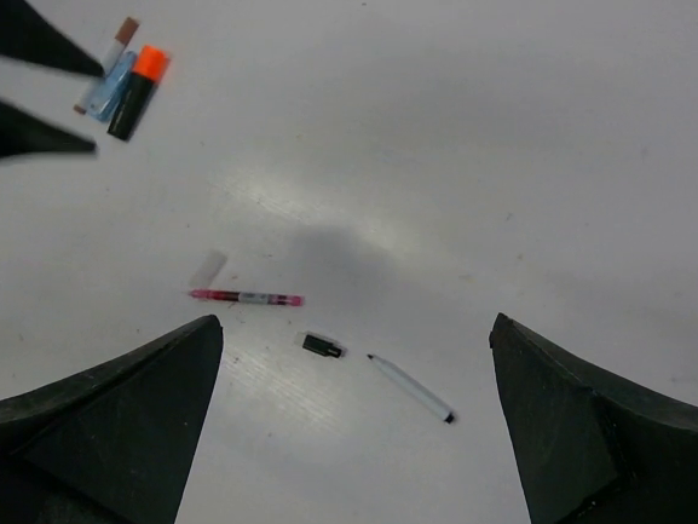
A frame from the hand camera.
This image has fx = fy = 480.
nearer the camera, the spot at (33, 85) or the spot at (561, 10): The spot at (561, 10)
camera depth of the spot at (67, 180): 0.547 m
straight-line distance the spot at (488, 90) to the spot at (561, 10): 0.096 m
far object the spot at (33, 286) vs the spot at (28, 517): The spot at (33, 286)
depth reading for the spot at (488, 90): 0.423 m
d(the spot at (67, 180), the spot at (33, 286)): 0.123 m
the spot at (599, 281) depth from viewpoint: 0.370 m
